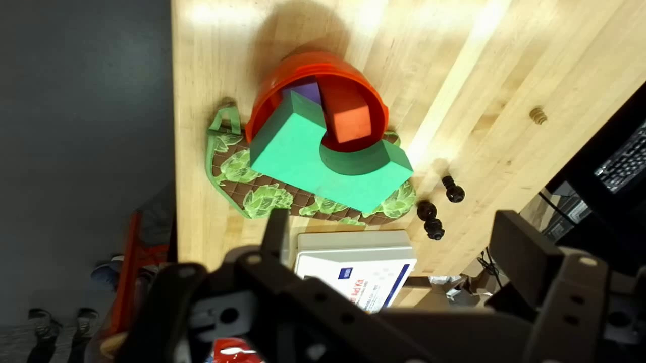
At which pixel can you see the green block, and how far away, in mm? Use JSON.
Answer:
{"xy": [323, 171], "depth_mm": 366}

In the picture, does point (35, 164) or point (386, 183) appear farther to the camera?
point (35, 164)

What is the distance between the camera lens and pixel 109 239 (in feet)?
6.23

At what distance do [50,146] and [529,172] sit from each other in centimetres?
166.0

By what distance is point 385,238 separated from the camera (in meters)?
0.66

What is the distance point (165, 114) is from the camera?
1.45 meters

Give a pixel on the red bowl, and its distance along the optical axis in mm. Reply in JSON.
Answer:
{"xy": [310, 59], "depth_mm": 345}

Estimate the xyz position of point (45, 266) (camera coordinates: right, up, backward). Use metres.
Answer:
(-1.479, -0.448, -1.965)

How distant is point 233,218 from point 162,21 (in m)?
0.95

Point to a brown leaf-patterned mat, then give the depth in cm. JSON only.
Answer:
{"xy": [267, 199], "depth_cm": 52.0}

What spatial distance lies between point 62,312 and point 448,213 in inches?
101.90

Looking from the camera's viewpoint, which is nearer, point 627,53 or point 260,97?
point 260,97

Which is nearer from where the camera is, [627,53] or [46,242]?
[627,53]

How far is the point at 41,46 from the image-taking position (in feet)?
3.94

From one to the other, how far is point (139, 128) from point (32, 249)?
987 millimetres

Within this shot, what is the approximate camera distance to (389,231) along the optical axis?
66.8 centimetres

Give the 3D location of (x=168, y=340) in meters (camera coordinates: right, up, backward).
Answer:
(-0.034, -0.034, -0.080)

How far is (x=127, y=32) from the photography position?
1.22m

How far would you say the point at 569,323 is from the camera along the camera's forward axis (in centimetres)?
8.2

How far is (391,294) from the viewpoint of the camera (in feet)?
2.37
